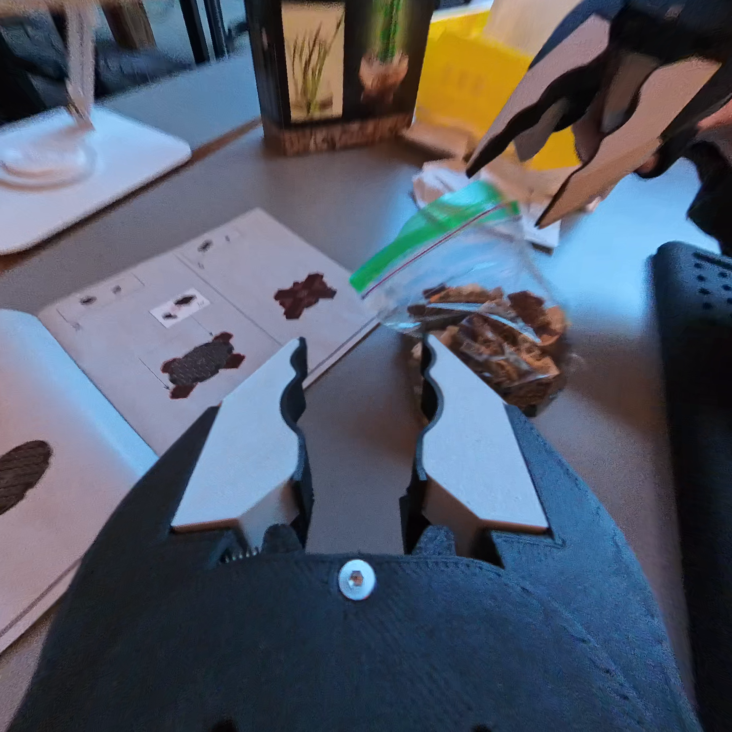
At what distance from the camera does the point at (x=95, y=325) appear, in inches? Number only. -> 9
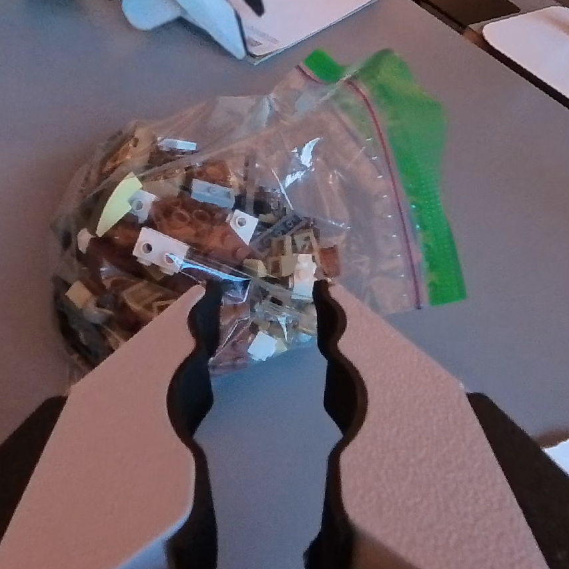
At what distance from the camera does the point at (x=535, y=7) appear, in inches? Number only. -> 22
